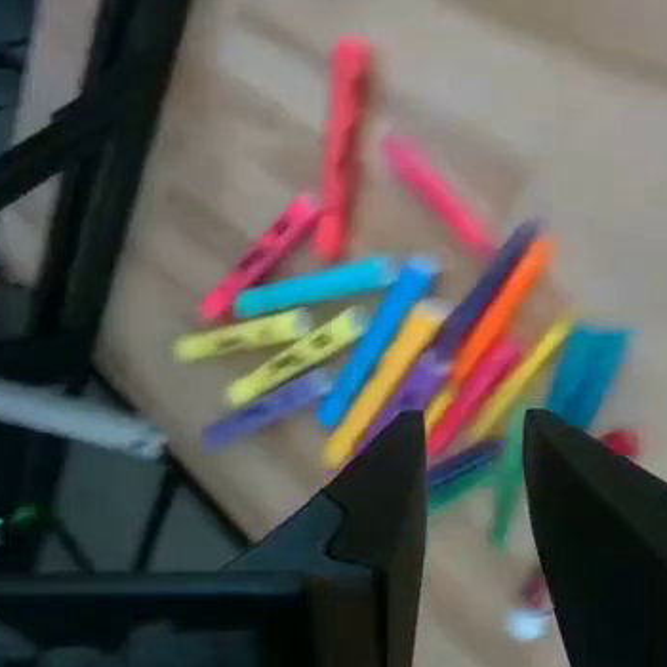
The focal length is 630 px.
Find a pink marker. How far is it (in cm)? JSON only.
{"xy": [424, 180], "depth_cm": 33.1}
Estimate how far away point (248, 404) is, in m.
0.423
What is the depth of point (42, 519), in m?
0.610
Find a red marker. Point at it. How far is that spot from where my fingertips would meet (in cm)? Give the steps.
Where the fingertips would meet: pixel (487, 443), depth ≈ 10.9 cm
Red marker: pixel (351, 52), depth ≈ 34.1 cm
Forward = object depth - fingertip depth = 34.1 - 10.9 = 23.2 cm
Right of the fingertips ≈ -5.2 cm
Down from the fingertips ≈ -17.5 cm
Straight-line distance = √(forward² + right² + down²) = √(23.2² + (-5.2)² + (-17.5)²) = 29.5 cm
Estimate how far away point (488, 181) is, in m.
0.318
